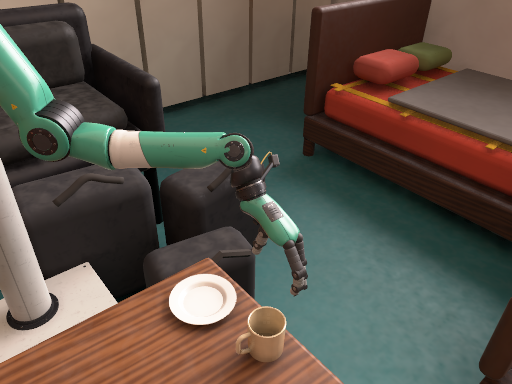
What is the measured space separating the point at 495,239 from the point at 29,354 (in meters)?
2.16

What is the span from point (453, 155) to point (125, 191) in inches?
63.11

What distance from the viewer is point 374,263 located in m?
2.06

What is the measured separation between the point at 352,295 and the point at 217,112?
2.13 metres

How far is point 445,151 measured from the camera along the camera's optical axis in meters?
2.20

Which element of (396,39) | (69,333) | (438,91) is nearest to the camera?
(69,333)

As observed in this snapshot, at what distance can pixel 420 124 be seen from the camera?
89.96 inches

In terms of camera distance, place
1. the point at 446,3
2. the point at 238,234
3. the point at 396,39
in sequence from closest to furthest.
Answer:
the point at 238,234 → the point at 396,39 → the point at 446,3

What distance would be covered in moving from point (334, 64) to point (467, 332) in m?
1.72

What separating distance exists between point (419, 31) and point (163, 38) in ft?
6.20

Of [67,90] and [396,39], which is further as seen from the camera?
[396,39]

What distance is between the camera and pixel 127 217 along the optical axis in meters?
1.64

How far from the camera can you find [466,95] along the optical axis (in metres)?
2.49

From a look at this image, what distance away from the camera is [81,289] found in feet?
4.91

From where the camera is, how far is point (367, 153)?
2.51 meters

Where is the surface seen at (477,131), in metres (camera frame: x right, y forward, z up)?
(1.092, 2.114, 0.298)

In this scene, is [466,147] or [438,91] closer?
[466,147]

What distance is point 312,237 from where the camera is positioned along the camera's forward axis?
2.22 meters

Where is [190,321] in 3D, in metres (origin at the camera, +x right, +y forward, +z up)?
(-0.165, 1.081, -0.327)

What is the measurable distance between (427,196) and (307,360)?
1.55 m

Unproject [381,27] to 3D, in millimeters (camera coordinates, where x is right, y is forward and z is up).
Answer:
(835, 2850, 1094)

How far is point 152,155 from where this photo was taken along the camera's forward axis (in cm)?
84.7

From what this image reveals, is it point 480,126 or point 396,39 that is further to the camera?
point 396,39
